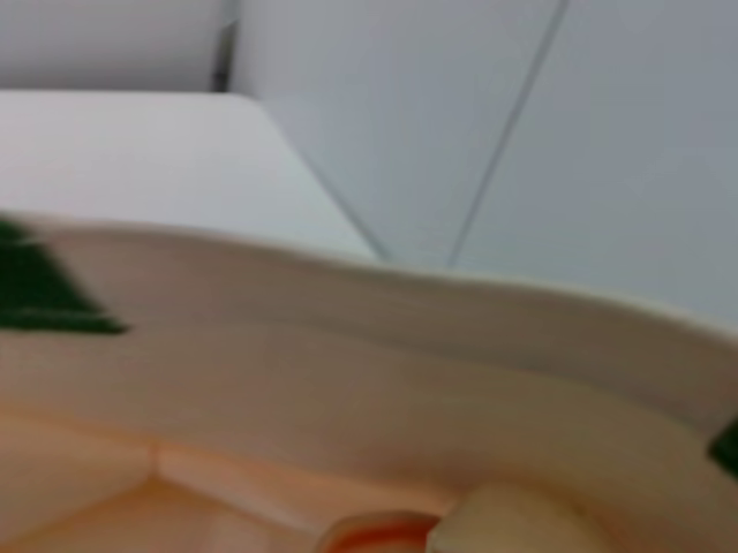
Question: Estimate the camera's range to pixel (638, 287). (in cm) Number only.
Answer: 31.8

